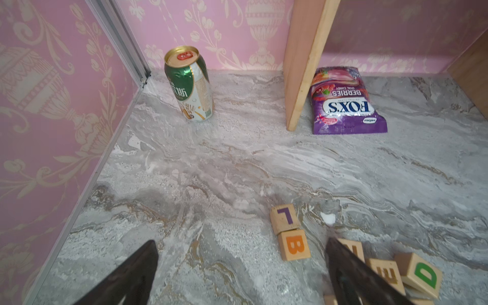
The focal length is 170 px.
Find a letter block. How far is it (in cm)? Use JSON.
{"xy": [421, 275], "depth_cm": 18.9}
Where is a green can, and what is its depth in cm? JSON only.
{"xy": [185, 68], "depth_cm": 25.3}
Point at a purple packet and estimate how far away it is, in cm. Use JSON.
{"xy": [344, 112], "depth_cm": 31.5}
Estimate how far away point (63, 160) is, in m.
0.294
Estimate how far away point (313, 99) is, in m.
0.340
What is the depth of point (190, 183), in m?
0.283
